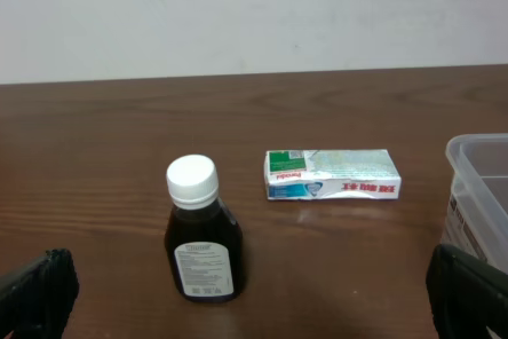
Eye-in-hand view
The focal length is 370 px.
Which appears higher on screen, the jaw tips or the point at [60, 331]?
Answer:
The jaw tips are higher in the 2D image.
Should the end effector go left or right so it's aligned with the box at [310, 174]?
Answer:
Confirmed: right.
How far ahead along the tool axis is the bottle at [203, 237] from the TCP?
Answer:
Around 4.3 inches to go.
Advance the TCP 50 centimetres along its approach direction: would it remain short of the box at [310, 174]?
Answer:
no
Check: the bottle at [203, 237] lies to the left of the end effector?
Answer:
yes
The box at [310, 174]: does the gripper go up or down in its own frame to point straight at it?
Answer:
In the gripper's frame, pointing straight at the box at [310, 174] requires the gripper to move down.
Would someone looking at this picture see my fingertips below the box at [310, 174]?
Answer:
Yes.
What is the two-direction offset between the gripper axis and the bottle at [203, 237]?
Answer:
It's 1.0 inches to the left and 3.5 inches down.
